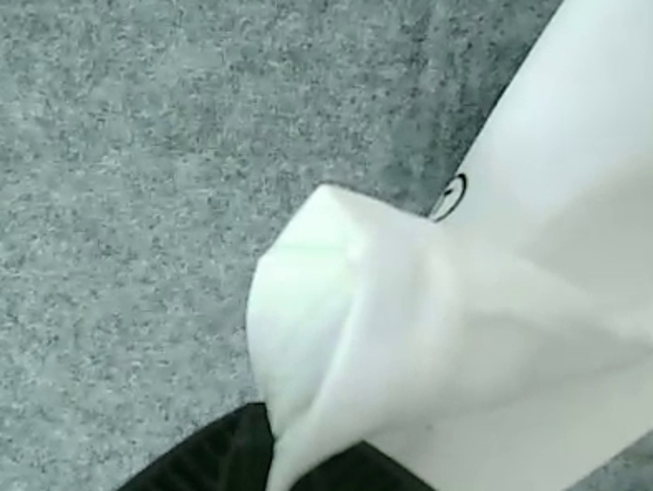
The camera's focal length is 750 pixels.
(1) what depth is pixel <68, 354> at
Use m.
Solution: 0.204 m
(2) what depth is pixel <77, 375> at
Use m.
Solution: 0.206 m
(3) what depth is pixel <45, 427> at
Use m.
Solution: 0.208 m
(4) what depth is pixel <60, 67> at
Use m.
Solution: 0.187 m
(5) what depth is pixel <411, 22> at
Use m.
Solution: 0.181 m
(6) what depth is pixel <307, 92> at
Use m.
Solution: 0.186 m
